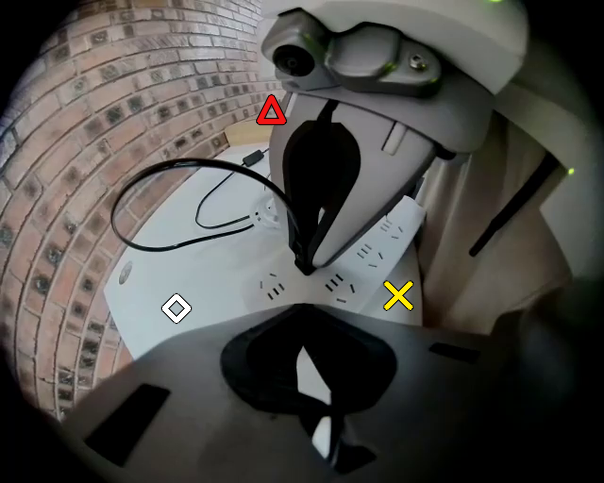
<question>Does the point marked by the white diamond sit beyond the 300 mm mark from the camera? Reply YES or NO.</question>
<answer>NO</answer>
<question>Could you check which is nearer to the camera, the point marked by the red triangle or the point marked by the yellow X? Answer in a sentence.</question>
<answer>Measured from the camera, the closer of the point marked by the red triangle and the point marked by the yellow X is the point marked by the yellow X.</answer>
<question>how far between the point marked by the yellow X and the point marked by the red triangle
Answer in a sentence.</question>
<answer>The actual distance between the point marked by the yellow X and the point marked by the red triangle is close to 1113 mm.</answer>
